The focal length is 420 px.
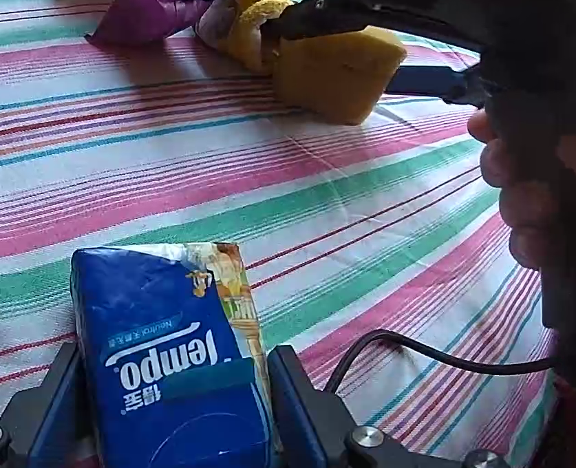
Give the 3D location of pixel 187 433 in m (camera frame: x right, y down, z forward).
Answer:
(-0.022, 0.048, 0.091)

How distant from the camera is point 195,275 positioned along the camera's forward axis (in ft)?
0.360

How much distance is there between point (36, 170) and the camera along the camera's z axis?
13.7cm

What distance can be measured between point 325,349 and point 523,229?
3.67 inches

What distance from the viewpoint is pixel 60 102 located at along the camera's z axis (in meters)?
0.158

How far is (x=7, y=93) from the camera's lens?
0.146 m

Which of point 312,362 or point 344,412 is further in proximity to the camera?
point 312,362

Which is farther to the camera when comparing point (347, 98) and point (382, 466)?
point (347, 98)

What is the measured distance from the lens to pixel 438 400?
0.179 metres

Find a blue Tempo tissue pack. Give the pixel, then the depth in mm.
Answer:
(178,380), 96 mm

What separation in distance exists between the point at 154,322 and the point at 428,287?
158 millimetres

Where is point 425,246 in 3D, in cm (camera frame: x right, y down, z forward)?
(7.8, 0.7, 23.1)

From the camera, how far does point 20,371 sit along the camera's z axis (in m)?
0.100

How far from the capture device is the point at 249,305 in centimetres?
11.5

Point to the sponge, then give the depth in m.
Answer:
[336,71], 0.222 m

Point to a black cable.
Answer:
(446, 359)

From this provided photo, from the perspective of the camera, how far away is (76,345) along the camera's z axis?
103 millimetres

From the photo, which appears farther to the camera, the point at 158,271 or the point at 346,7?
the point at 346,7

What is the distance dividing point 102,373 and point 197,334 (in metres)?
0.026

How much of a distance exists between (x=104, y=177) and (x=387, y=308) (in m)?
0.136
